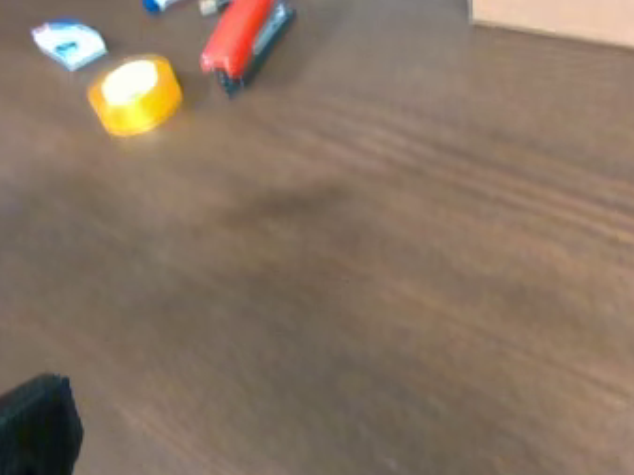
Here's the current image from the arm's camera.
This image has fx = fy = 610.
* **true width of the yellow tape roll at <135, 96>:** 5.3 cm
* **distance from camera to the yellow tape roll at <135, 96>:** 38.0 cm
